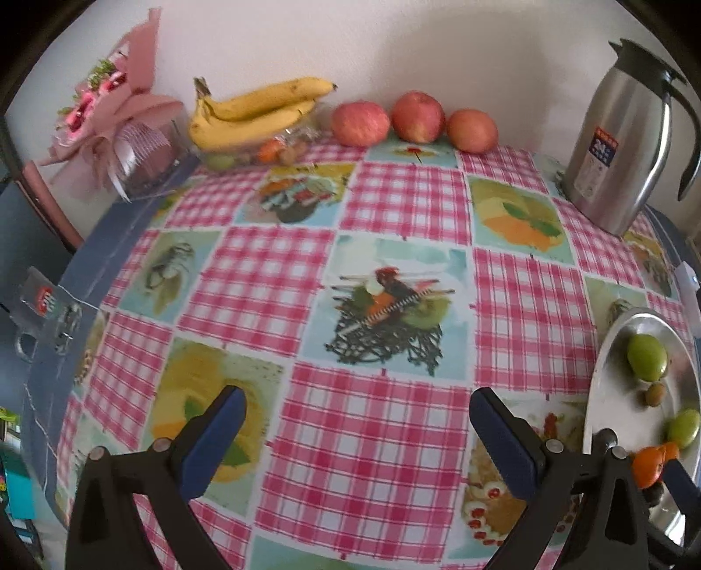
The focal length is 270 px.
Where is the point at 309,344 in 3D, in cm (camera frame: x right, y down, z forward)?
(-3.2, 2.5, 18.4)

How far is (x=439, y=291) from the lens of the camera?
0.20 meters

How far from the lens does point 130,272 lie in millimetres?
246

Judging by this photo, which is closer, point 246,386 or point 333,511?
point 333,511

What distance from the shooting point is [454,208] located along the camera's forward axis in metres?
0.24

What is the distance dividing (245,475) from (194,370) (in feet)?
0.29

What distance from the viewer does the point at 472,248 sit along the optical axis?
0.700 feet

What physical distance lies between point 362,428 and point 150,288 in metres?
0.26

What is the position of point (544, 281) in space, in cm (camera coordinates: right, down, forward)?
(16.4, -2.3, 19.2)

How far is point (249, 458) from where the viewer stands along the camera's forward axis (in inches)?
5.77

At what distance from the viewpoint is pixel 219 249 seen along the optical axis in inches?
9.46

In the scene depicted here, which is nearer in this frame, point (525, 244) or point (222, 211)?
point (525, 244)

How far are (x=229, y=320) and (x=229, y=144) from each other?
0.23 metres

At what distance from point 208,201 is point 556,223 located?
0.41 m

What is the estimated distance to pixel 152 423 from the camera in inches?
6.21

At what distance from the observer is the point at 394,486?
0.440ft

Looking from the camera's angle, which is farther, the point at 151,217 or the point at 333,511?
the point at 151,217

